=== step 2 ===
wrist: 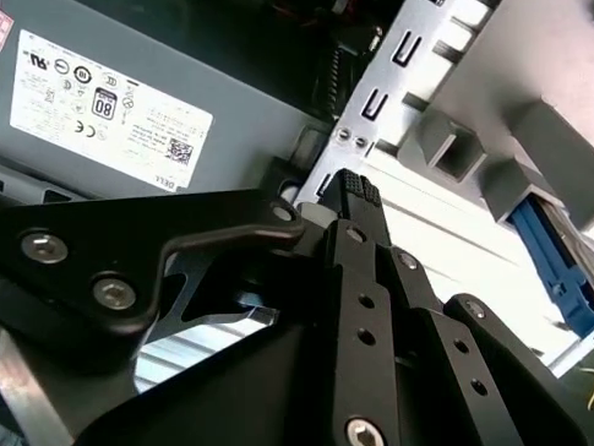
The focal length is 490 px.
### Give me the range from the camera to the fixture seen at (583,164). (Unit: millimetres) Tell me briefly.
Roughly 255mm.

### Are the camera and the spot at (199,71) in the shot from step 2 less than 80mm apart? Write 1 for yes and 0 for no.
0

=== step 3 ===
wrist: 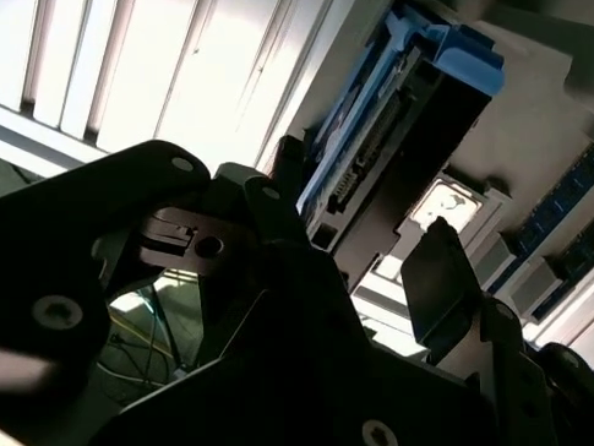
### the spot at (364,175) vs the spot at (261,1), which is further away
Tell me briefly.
The spot at (261,1), by depth.

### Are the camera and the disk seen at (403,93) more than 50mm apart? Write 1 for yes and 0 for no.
1

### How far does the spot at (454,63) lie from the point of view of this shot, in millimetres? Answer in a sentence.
It's 111mm away.

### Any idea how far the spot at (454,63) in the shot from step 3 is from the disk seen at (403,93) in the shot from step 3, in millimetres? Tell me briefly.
Approximately 17mm.

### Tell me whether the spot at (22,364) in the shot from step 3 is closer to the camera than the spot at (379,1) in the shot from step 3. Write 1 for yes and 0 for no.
1

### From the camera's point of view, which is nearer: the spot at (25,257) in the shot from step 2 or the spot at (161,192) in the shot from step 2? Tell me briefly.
The spot at (25,257) in the shot from step 2.

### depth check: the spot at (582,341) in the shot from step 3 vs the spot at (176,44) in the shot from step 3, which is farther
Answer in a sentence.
The spot at (582,341) in the shot from step 3 is the more distant one.

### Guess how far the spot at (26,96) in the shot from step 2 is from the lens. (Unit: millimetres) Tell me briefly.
Close to 203mm.

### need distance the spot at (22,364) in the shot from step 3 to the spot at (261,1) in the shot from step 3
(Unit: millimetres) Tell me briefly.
Best guess: 243mm.

